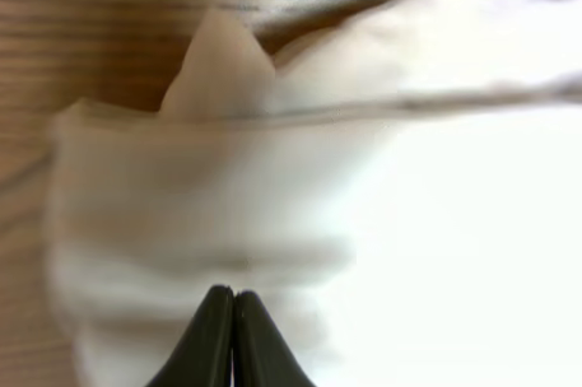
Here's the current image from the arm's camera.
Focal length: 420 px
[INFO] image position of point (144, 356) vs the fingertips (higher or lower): lower
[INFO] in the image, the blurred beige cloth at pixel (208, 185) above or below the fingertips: above
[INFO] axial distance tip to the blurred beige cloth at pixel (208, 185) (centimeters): 4
